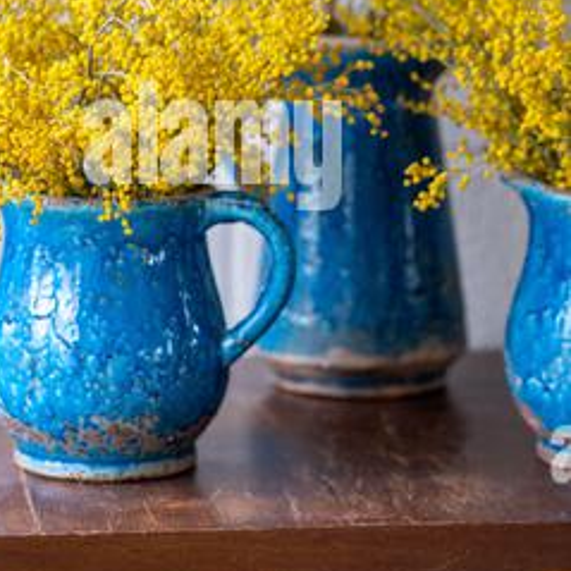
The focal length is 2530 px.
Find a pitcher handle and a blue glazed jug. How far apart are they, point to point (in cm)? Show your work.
Pitcher handle: at (278, 271), depth ≈ 125.2 cm
Blue glazed jug: at (371, 256), depth ≈ 137.4 cm
Difference in the image plane ≈ 5.4 cm
Depth difference = 137.4 − 125.2 = 12.2 cm
Total distance = √(difference in the image plane² + depth difference²) = √(5.4² + 12.2²) = 13.3 cm
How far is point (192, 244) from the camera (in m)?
1.232
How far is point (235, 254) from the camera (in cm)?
150.4
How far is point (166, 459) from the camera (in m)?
1.229
